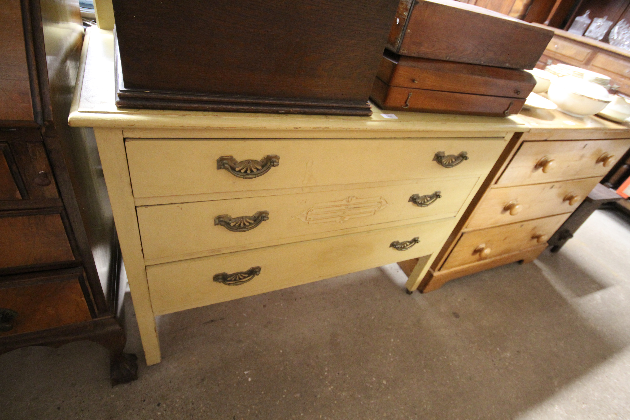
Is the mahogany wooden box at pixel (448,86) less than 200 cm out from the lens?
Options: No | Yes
Yes
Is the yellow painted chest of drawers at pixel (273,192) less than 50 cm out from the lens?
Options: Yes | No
No
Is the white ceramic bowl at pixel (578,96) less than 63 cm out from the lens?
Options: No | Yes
No
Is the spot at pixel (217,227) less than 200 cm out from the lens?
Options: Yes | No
Yes
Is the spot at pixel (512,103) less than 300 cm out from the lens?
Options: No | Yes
Yes
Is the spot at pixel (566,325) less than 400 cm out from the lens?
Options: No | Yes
Yes
